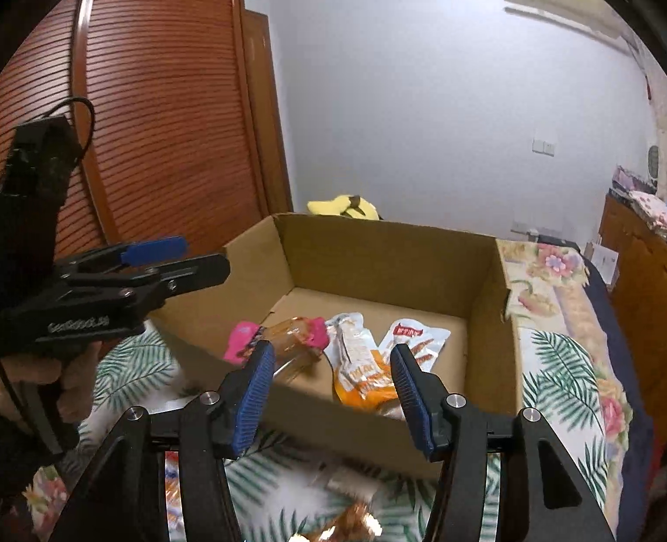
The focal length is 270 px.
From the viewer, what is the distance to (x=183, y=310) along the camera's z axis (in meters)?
0.254

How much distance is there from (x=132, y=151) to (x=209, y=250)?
482 mm

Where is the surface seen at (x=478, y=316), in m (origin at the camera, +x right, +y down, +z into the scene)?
(0.168, 0.052, 0.276)

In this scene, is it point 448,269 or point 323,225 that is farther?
point 323,225

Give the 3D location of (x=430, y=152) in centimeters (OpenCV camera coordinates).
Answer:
(67.0, -82.6, 165.1)

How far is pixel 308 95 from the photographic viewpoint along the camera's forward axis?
1.759 metres

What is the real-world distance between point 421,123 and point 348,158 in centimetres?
62.7

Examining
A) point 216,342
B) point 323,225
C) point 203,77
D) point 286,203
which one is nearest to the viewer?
point 216,342

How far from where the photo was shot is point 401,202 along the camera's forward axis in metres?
1.952

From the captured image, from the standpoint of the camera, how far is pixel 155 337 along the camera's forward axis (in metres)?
0.351

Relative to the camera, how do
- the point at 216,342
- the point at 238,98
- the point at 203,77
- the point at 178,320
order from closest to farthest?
the point at 178,320
the point at 216,342
the point at 203,77
the point at 238,98

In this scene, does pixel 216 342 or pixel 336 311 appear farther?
pixel 336 311

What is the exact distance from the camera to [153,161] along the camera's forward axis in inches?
25.85

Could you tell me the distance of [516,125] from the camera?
1.266m

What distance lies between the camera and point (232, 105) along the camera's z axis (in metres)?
0.891

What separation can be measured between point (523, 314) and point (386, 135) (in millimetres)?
1523

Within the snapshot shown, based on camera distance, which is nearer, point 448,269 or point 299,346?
point 299,346

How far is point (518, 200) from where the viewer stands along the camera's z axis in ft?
4.992

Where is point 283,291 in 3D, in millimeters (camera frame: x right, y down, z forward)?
(-78, 32, 412)

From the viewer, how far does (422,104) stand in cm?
148.1

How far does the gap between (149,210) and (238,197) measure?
0.419 meters

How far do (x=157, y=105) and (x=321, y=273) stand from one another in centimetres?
79.6

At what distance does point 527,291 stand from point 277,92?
219.6 centimetres
